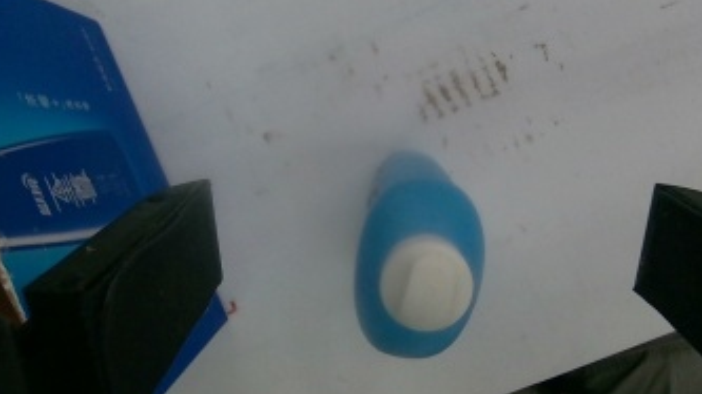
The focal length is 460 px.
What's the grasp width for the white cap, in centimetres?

3.2 cm

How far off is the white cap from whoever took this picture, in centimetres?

15.7 cm

